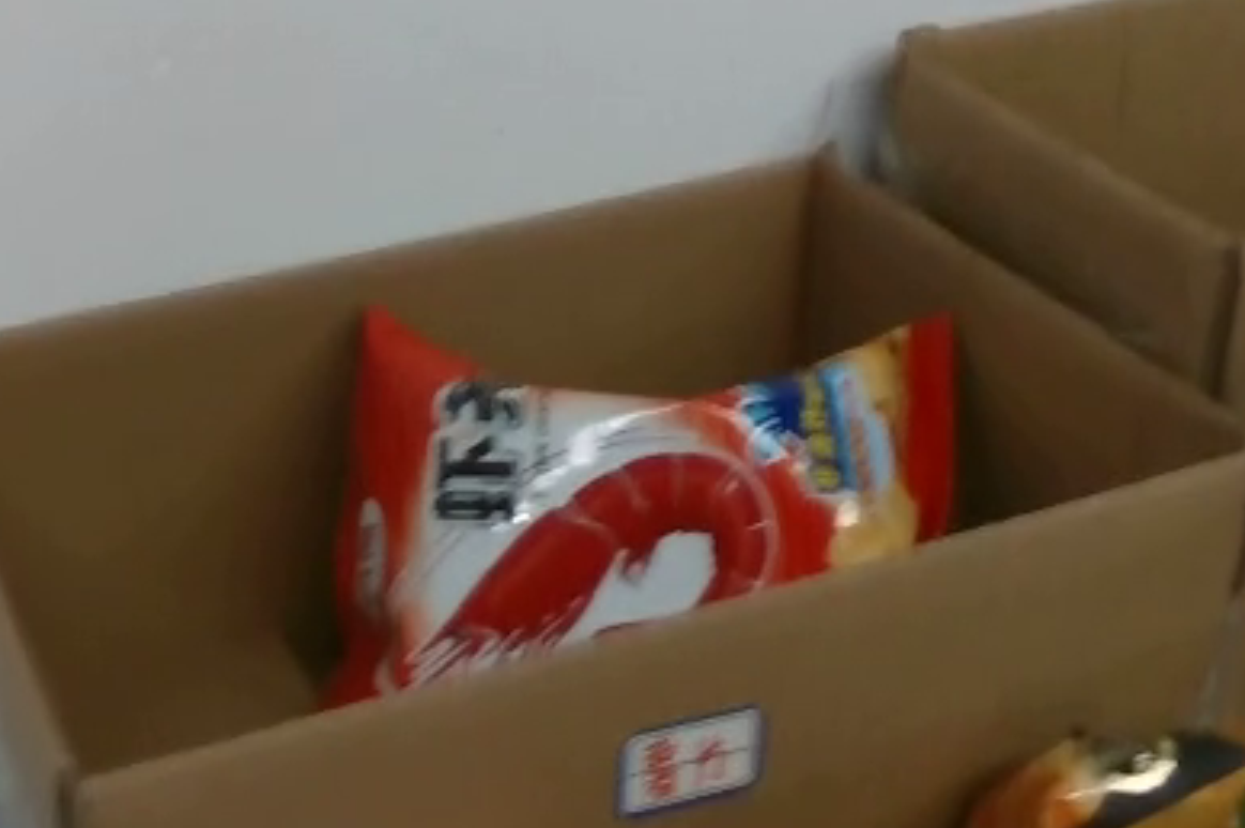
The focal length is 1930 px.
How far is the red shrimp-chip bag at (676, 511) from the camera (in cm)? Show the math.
Actual size: about 17.4 cm
Endpoints: (343, 508), (946, 515)
Apparent size = sqrt((946 - 343)^2 + (515 - 508)^2) = 603 px
Depth = focal length * actual size / apparent size = 1930 * 17.4 / 603 = 55.7 cm
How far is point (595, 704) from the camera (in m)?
0.416
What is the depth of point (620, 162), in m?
0.607
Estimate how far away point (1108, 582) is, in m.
0.463
